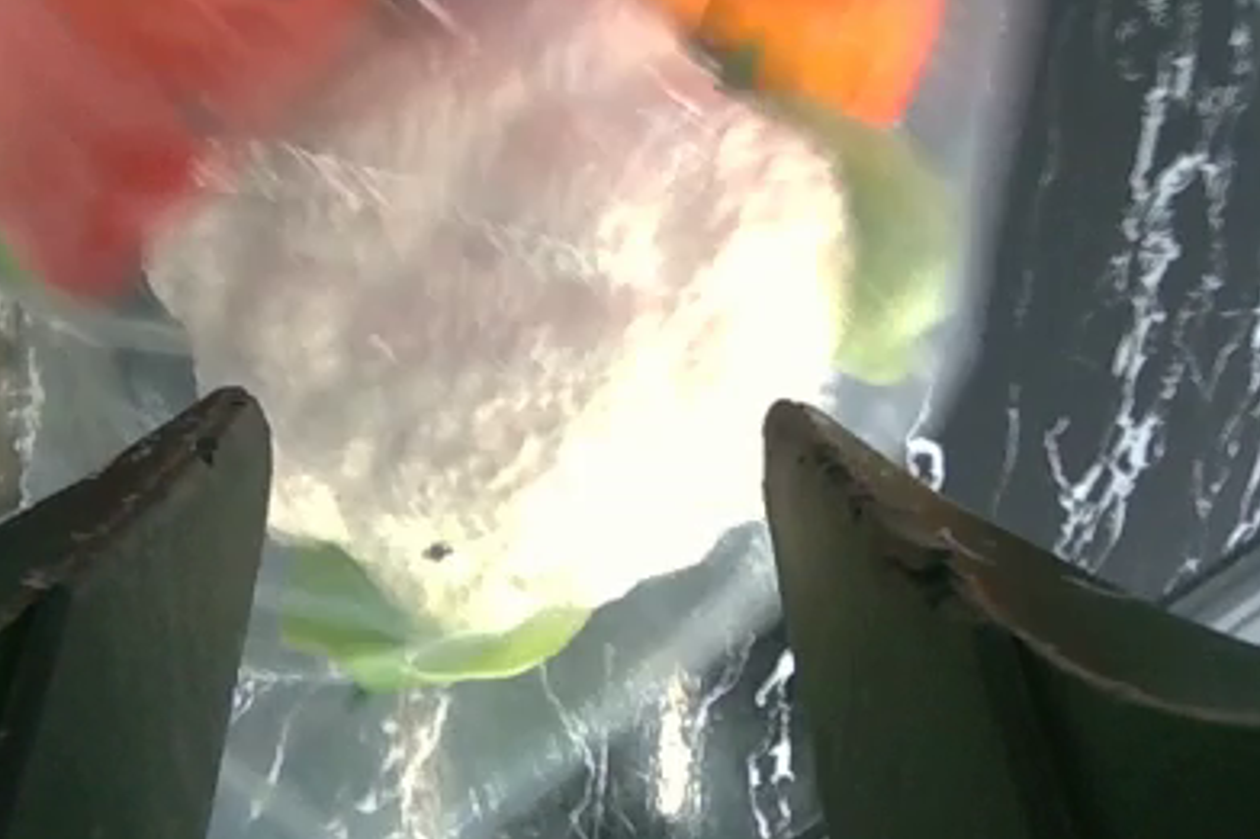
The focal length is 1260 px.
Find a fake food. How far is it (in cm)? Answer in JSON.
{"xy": [503, 278], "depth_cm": 16.7}
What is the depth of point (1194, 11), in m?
0.422
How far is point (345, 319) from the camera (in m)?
0.170
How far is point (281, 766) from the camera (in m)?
0.283
